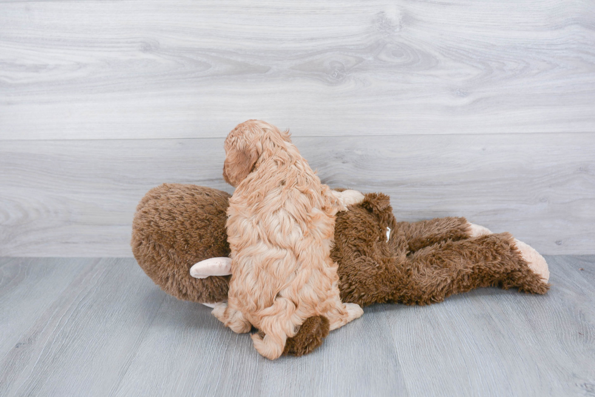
Q1. Ignore everything else; how wide is the cream puppy? A rough figure will do.
A1. ~157 millimeters

Q2. What's the overall length of the cream puppy? A rough figure will do.
A2. ~263 millimeters

Q3. Figure out the length of the brown plush teddy bear. A rough figure will do.
A3. ~528 millimeters

